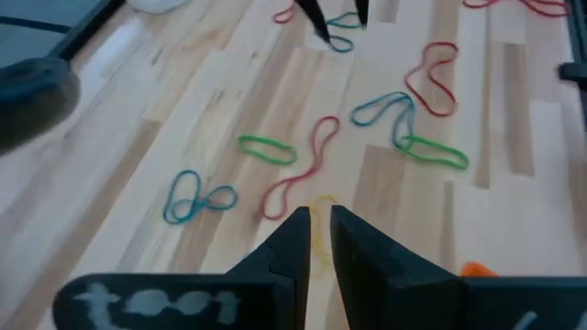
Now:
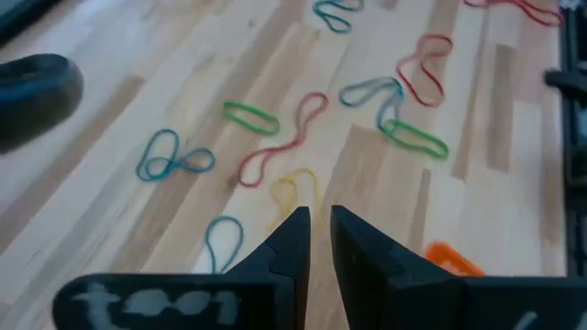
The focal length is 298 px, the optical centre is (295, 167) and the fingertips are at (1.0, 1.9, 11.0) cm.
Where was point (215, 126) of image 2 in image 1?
[234, 162]
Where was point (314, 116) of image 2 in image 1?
[328, 141]
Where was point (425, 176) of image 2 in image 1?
[447, 190]
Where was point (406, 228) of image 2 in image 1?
[436, 248]
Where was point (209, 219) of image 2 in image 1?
[239, 256]
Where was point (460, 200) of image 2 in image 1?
[487, 210]
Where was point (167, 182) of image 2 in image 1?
[193, 224]
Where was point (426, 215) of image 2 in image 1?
[454, 231]
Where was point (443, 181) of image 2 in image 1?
[466, 193]
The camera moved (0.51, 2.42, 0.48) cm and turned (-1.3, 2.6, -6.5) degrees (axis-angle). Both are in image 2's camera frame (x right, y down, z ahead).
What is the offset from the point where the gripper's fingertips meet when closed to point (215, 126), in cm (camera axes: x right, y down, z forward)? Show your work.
In image 1: (234, 162)
Lens distortion: small
Without the rotation = (234, 162) rotated by (1.3, -2.6, 6.5) degrees = (221, 147)
Disparity in y = 147 - 126 = 21 px
Pixels from centre = 147 - 167 = -20 px
Depth = (focal length * move down - pixels from centre * move ahead) / disparity = (298 * 2.42 - (-20) * 0.48) / 21 = (721.16 - (-9.6)) / 21 = 730.76 / 21 = 34.8 cm
Right of the camera = (x - centre x) * depth / focal length = (215 - 295) * 34.8 / 298 = -9.3 cm
Down from the camera = (y - centre y) * depth / focal length = (126 - 167) * 34.8 / 298 = -4.8 cm
Offset = (right, down, depth) - fingertips = (-9.3, -4.8, 34.8) - (1.0, 1.9, 11.0) = (-10.3, -6.7, 23.8) cm
Would closing now pinch that exact spot? no
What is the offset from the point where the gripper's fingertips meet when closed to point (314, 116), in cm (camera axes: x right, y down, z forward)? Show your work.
In image 1: (328, 141)
Lens distortion: small
Without the rotation = (328, 141) rotated by (1.3, -2.6, 6.5) degrees = (318, 137)
Disparity in y = 137 - 116 = 21 px
Pixels from centre = 137 - 167 = -30 px
Depth = (focal length * move down - pixels from centre * move ahead) / disparity = (298 * 2.42 - (-30) * 0.48) / 21 = (721.16 - (-14.4)) / 21 = 735.56 / 21 = 35.0 cm
Right of the camera = (x - centre x) * depth / focal length = (314 - 295) * 35.0 / 298 = 2.2 cm
Down from the camera = (y - centre y) * depth / focal length = (116 - 167) * 35.0 / 298 = -6.0 cm
Offset = (right, down, depth) - fingertips = (2.2, -6.0, 35.0) - (1.0, 1.9, 11.0) = (1.2, -7.9, 24.0) cm
Would closing now pinch that exact spot? no
